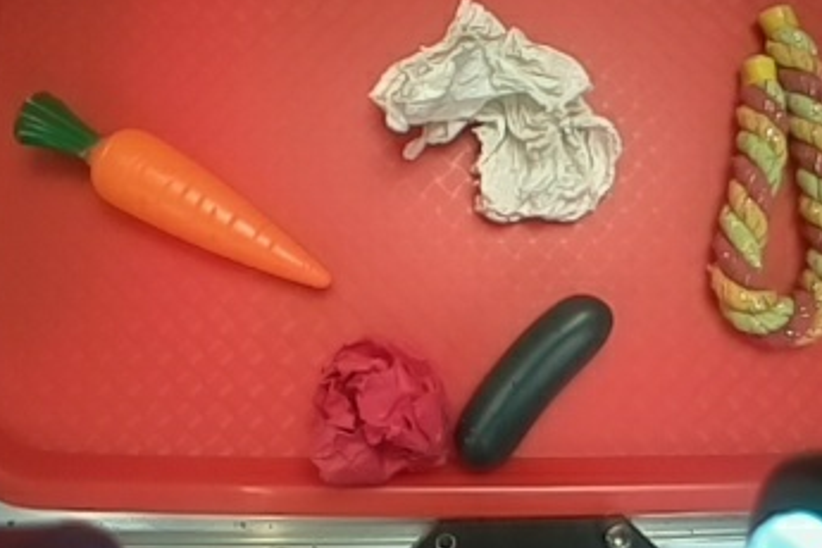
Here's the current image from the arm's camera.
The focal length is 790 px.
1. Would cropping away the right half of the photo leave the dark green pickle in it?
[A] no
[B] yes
[A]
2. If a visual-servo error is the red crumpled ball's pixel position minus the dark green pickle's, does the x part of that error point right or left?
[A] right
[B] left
[B]
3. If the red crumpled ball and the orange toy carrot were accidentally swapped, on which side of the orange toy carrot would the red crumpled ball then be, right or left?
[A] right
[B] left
[B]
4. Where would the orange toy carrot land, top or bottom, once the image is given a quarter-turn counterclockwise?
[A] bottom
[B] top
[A]
